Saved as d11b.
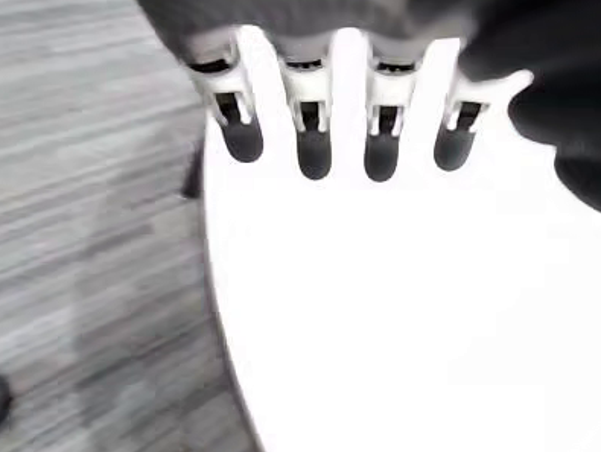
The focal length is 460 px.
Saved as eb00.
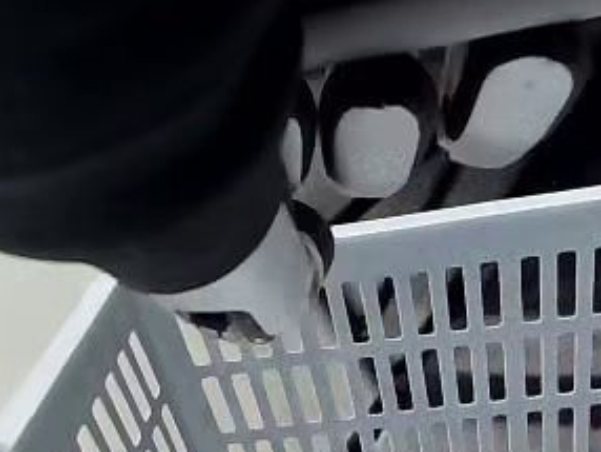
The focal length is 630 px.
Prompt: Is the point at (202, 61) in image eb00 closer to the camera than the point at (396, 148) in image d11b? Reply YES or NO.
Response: YES

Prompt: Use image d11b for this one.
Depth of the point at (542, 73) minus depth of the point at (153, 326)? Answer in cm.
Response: -52.4 centimeters

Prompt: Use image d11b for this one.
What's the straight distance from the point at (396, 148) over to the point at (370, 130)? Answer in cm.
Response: 1.3 centimeters

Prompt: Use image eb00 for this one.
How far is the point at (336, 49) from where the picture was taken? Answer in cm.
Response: 10.3 centimeters

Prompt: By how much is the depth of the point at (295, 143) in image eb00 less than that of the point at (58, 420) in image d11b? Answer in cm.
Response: 42.6 centimeters

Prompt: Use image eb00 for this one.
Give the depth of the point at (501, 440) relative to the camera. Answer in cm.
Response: 40.0 centimeters

